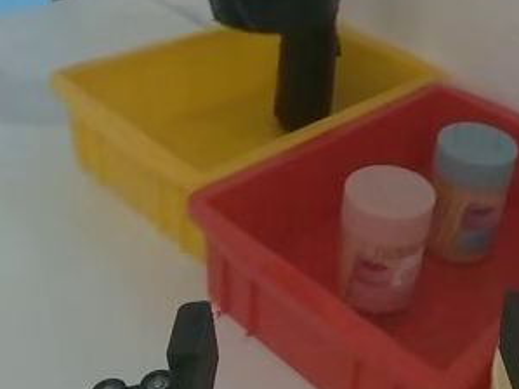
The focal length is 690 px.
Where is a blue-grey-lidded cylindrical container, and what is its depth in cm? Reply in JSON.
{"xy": [476, 153], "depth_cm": 40.7}
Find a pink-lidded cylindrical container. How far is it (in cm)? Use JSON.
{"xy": [387, 198], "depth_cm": 36.0}
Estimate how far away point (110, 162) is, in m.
0.456
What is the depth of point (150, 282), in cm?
40.9
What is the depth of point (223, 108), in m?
0.574
